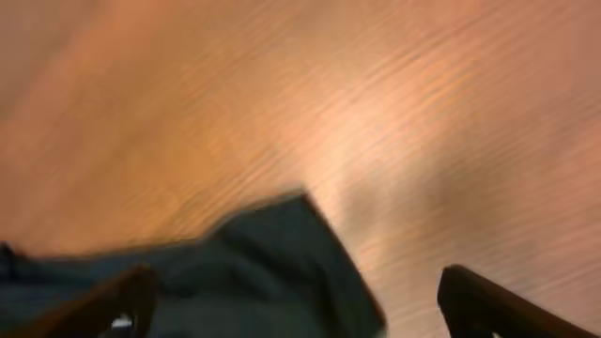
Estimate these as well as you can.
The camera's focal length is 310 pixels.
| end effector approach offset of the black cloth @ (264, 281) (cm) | 14.3 |
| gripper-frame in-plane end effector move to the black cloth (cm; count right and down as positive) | [-3.2, 14.4] |
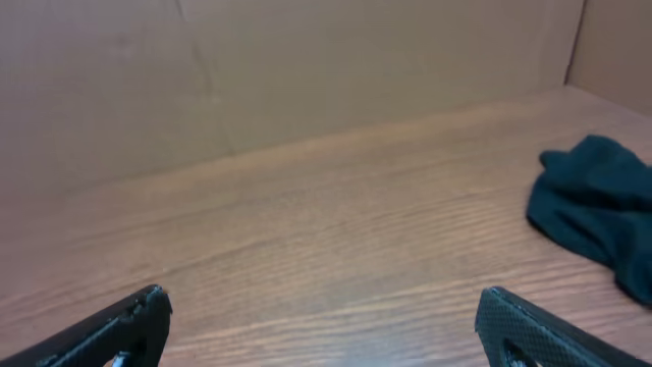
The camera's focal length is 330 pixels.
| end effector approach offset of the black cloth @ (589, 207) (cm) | 25.0 |
